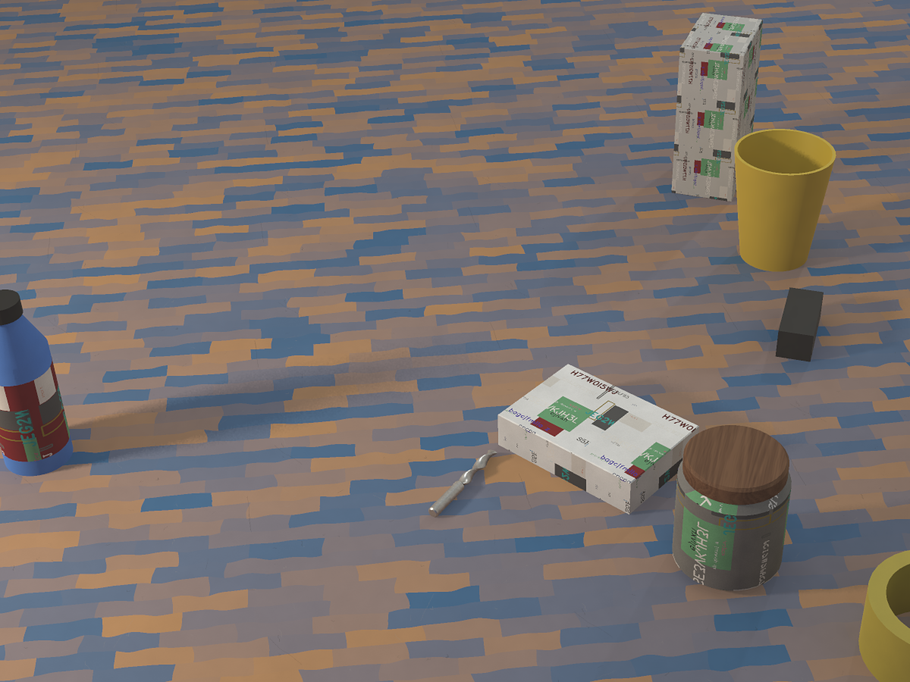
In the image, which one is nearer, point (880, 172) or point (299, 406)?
point (299, 406)

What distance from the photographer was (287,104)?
1.698 m

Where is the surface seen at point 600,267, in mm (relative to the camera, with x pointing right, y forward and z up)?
(139, 1382, 71)

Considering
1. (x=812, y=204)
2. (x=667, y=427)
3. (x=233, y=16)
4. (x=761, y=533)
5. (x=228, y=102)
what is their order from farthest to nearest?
(x=233, y=16) → (x=228, y=102) → (x=812, y=204) → (x=667, y=427) → (x=761, y=533)

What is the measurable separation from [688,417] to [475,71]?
709 millimetres

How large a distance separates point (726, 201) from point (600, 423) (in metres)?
0.432

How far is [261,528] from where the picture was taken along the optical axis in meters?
1.095

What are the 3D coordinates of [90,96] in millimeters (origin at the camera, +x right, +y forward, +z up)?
(-438, 1735, 294)

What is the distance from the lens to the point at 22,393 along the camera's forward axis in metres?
1.110

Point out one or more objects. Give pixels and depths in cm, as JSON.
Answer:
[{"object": "cup", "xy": [780, 198], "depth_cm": 130.8}]

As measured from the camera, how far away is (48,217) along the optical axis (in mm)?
1497

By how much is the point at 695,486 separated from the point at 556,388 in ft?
0.698

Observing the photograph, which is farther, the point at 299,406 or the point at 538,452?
the point at 299,406

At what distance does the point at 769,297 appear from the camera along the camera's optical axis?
1.329 meters

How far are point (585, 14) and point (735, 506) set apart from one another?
1.062 m

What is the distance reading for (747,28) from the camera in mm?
1435

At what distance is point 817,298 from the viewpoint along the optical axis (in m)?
1.276

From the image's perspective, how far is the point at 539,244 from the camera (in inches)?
55.91
